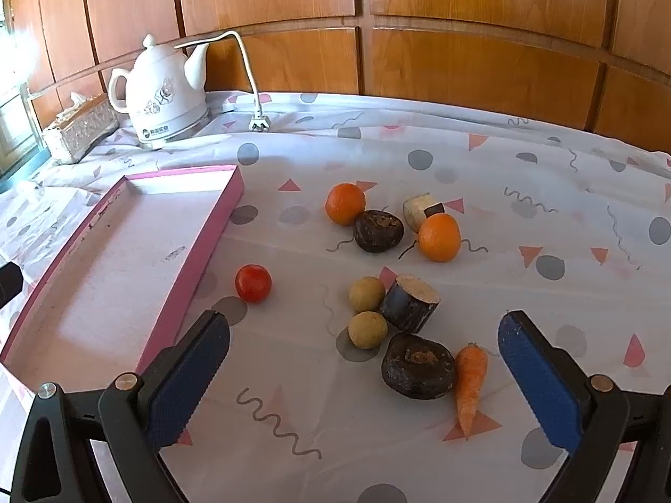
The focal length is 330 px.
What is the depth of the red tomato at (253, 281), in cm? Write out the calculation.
Real span ≈ 3.0 cm
Endpoints: (253, 264), (253, 303)
Apparent span = 303 - 264 = 39 px
Depth = focal length × real span / apparent span = 330 × 3.0 / 39 = 25.4 cm
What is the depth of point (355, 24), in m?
0.46
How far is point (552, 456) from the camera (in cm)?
13.5
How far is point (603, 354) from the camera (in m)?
0.19
